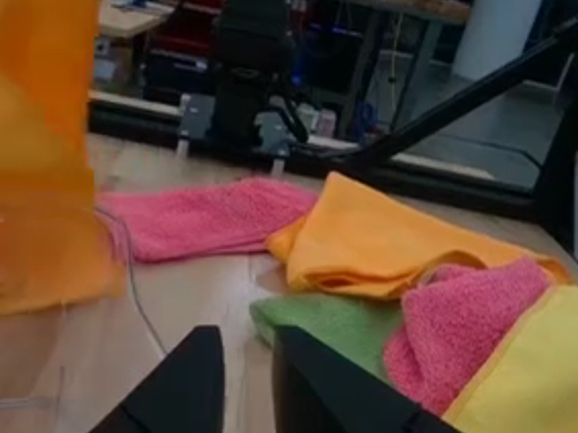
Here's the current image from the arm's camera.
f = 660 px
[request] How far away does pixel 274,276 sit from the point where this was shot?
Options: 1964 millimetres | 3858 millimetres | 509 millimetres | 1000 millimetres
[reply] 509 millimetres
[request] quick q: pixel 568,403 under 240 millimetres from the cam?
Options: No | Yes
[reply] No
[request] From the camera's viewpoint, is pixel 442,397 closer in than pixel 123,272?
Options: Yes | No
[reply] Yes
